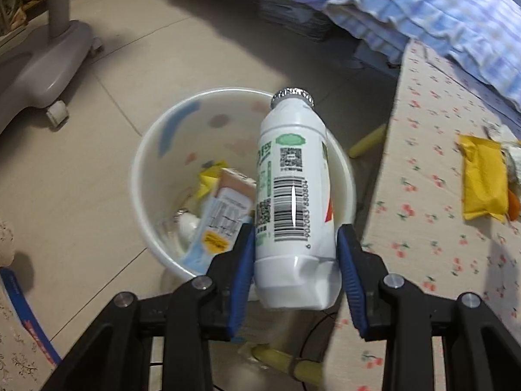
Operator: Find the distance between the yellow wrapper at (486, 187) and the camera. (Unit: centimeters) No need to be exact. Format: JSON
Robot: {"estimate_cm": 24}
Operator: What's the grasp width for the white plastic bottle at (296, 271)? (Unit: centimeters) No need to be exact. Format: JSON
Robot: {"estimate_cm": 3}
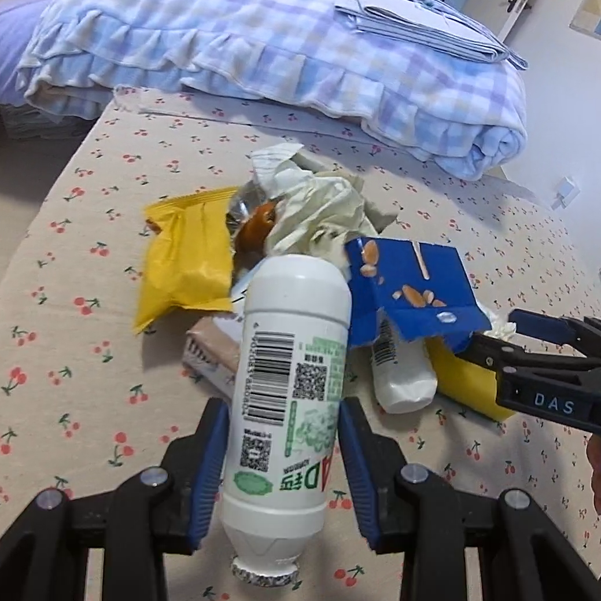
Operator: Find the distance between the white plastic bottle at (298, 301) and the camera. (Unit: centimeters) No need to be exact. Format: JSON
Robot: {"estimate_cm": 11}
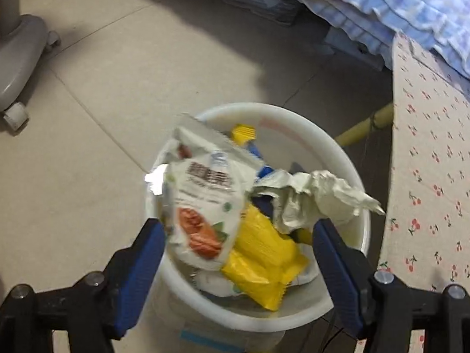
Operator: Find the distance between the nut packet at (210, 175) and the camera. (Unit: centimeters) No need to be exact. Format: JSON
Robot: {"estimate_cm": 20}
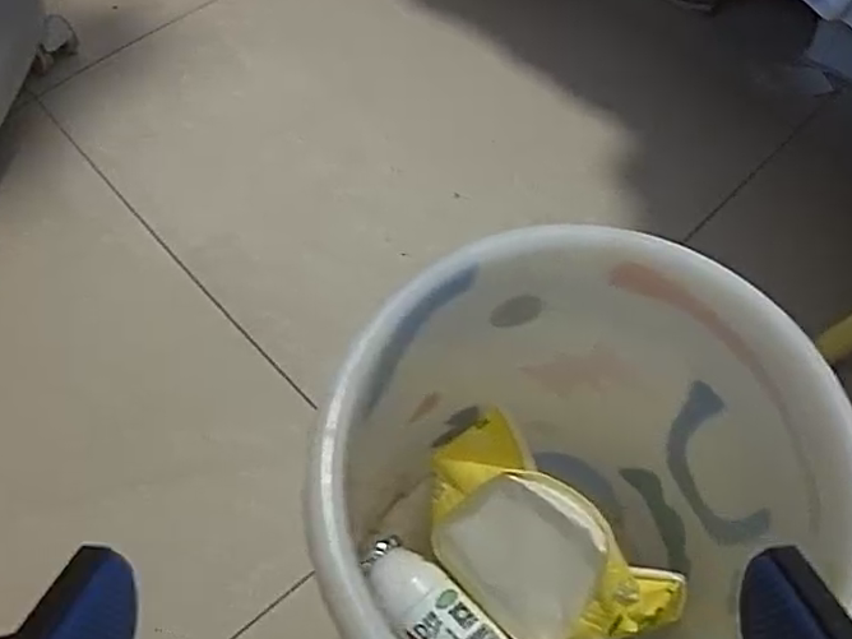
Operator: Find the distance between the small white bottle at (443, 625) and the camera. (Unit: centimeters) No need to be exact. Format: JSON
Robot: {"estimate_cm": 34}
